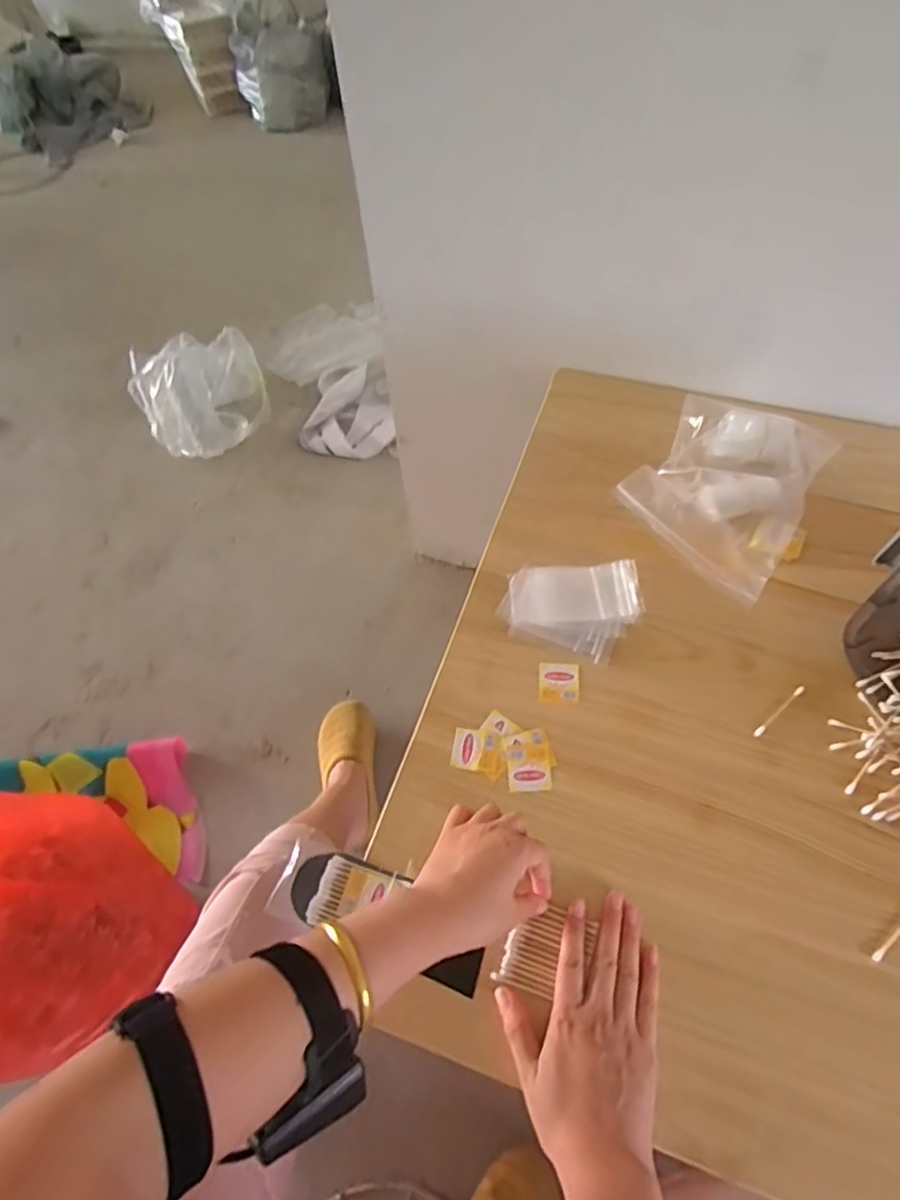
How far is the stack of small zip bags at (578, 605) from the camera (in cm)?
65.5
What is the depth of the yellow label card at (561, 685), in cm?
62.5
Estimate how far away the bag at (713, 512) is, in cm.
71.0
